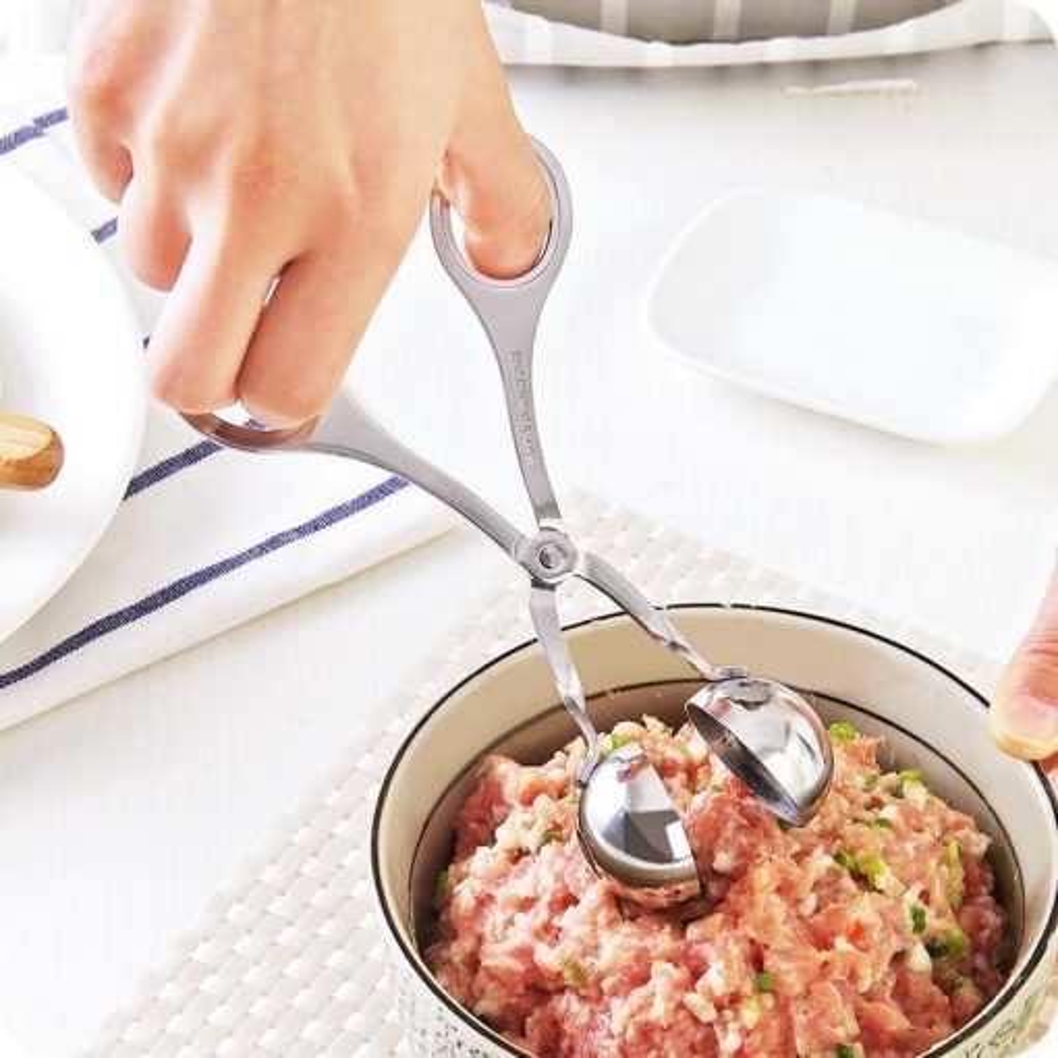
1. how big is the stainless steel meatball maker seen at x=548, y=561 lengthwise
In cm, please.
17.0 cm
